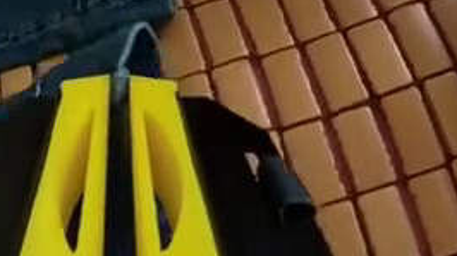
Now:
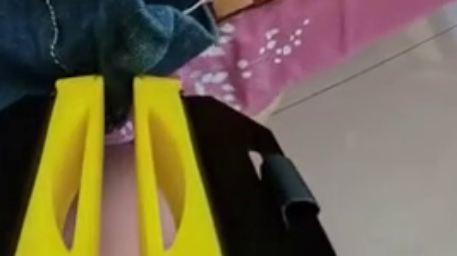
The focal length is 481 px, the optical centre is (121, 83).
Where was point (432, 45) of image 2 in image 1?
out of view
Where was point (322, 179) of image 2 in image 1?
out of view
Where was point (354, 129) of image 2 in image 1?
out of view
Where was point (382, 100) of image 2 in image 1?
out of view
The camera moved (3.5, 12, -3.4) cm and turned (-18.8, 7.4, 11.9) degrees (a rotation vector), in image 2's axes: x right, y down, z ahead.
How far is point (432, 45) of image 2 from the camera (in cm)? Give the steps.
In image 1: out of view, so can't triangulate
Estimated depth ≈ 68.2 cm
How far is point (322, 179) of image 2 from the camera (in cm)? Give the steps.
In image 1: out of view, so can't triangulate
Estimated depth ≈ 72.0 cm
